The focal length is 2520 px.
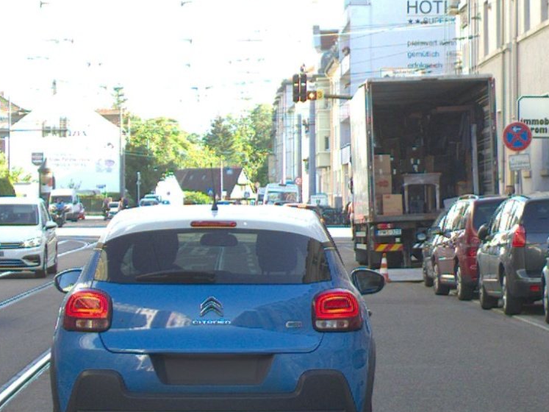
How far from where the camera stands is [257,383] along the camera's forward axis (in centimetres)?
1241

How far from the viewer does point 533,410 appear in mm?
18658

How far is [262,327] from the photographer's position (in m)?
12.5

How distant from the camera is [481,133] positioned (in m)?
52.7

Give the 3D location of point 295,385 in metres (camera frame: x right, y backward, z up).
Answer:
(0.11, -12.40, -0.88)

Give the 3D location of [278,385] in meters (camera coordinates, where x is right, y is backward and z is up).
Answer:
(0.02, -12.31, -0.87)

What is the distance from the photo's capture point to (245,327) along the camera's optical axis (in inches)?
491

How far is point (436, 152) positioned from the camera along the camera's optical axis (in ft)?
193

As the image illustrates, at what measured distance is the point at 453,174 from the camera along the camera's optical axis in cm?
5144

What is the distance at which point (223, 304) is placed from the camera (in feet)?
41.2

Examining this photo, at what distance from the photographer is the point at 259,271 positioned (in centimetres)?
1265
